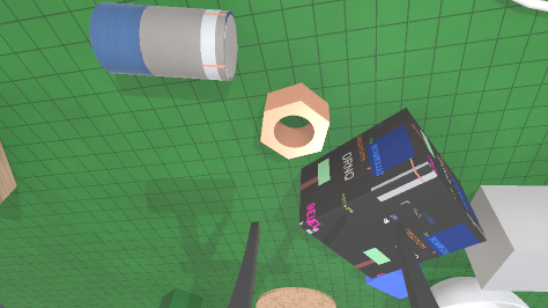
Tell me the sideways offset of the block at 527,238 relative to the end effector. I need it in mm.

138 mm right, approximately.

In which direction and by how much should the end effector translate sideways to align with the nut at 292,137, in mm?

Close to 17 mm left.

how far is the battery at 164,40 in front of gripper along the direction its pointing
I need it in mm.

Roughly 59 mm ahead of the tips.

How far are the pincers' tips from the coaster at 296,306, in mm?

About 300 mm straight-line.

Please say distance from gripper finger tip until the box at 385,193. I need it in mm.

53 mm, roughly.

